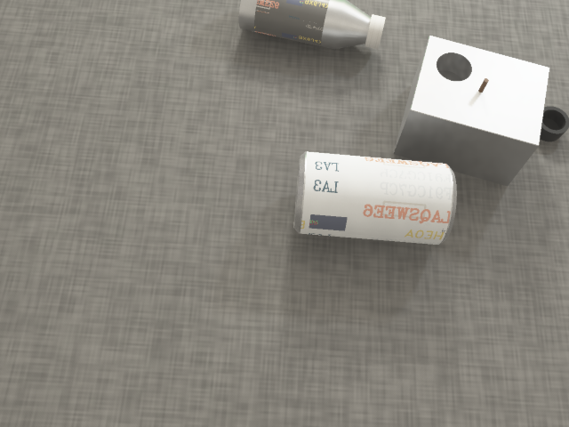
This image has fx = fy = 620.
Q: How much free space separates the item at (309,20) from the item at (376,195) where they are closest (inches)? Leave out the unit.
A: 5.2
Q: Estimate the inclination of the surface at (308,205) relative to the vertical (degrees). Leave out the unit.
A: 46
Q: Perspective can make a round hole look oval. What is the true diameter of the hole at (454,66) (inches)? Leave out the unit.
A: 1.2
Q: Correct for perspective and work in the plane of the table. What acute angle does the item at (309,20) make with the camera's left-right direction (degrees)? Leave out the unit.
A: 13
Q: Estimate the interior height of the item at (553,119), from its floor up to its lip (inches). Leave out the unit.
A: 0.5
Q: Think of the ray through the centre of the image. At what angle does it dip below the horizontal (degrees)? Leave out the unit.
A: 64
